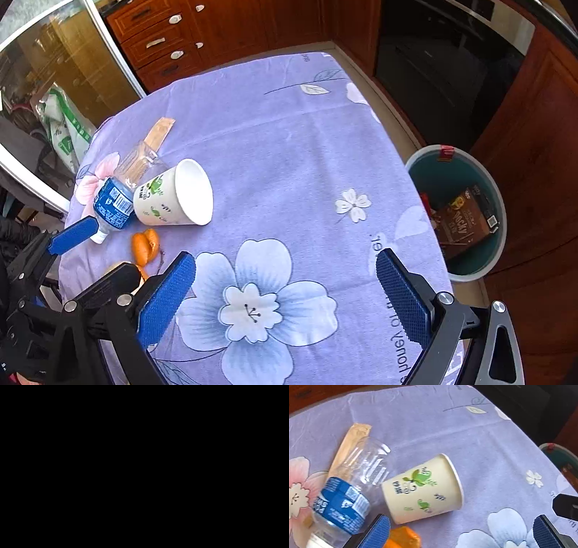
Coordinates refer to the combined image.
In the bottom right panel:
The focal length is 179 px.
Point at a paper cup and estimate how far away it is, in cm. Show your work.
Location: (421, 487)
Endpoints: (387, 505), (458, 477)
Size in the image = √((458 - 387)² + (505 - 477)²) = 76 px
True size ≈ 8.2 cm
Depth = focal length · true size / size in the image = 179 · 8.2 / 76 = 19.3 cm
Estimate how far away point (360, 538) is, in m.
0.078
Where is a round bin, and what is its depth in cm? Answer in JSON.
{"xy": [567, 459], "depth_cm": 49.9}
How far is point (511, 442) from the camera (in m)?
0.358
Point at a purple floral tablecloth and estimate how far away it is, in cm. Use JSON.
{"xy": [436, 417], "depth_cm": 35.3}
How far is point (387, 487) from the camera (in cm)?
17.8
